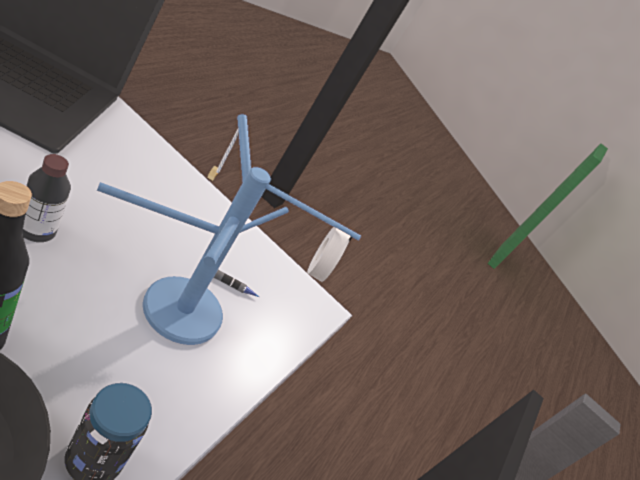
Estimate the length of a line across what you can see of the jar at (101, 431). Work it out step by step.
True span ≈ 5.9 cm
Edge pixels: (81, 421), (135, 448)
Span in pixels = √((135 - 81)² + (448 - 421)²) = 60 px
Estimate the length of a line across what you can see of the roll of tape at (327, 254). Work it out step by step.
True span ≈ 6.1 cm
Edge pixels: (315, 277), (341, 232)
Span in pixels = √((341 - 315)² + (277 - 232)²) = 52 px
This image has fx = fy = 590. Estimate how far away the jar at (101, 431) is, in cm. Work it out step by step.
Distance = focal length · true span / span in pixels = 590 · 5.9 / 60 = 58.0 cm
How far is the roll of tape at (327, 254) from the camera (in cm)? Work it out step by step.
Distance = focal length · true span / span in pixels = 590 · 6.1 / 52 = 69.2 cm
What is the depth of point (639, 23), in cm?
314.2
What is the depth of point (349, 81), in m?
2.128
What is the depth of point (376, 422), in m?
1.946
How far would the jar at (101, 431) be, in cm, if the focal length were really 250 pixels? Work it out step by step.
Distance = focal length · true span / span in pixels = 250 · 5.9 / 60 = 24.6 cm
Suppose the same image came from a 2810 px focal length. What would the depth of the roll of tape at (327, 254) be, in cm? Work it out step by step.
Distance = focal length · true span / span in pixels = 2810 · 6.1 / 52 = 329.6 cm
